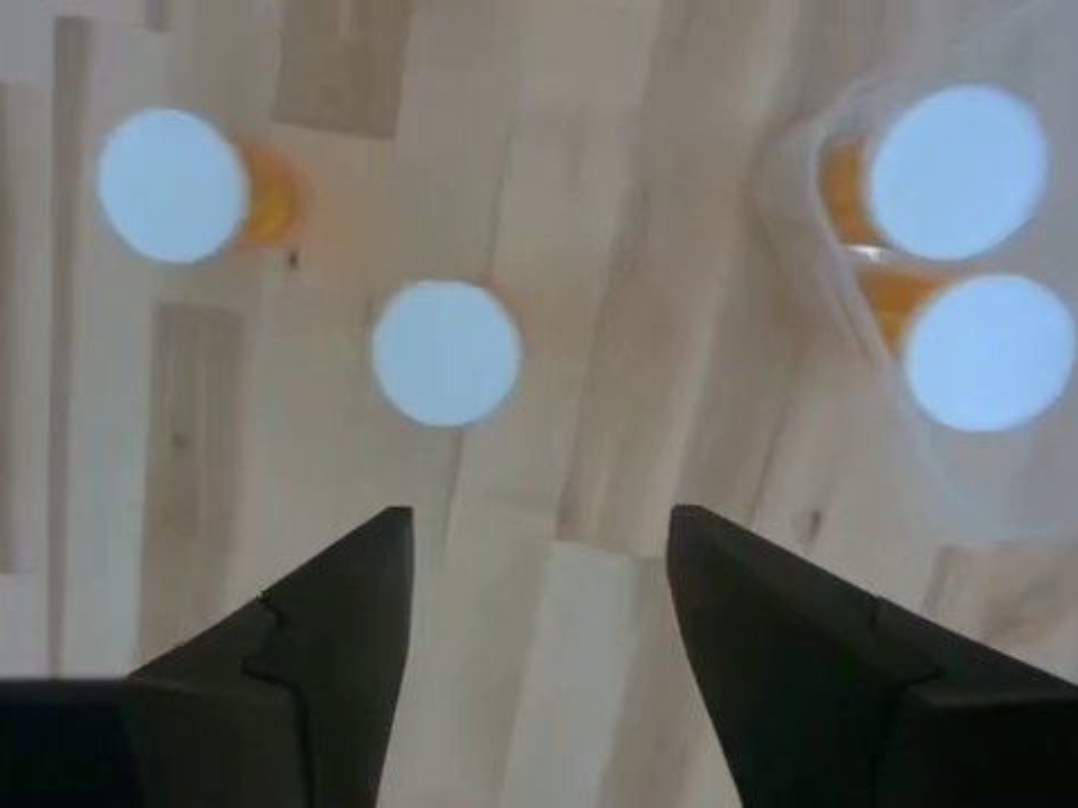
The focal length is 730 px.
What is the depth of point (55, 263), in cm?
29.6
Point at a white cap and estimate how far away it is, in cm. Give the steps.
Pixel: (957, 169)
Opposite edges: (868, 172), (1047, 172)
Apparent size = 1047 - 868 = 179 px
Actual size: about 4.6 cm
Depth = focal length * actual size / apparent size = 730 * 4.6 / 179 = 18.8 cm
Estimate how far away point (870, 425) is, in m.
0.28
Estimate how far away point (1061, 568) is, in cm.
29.1
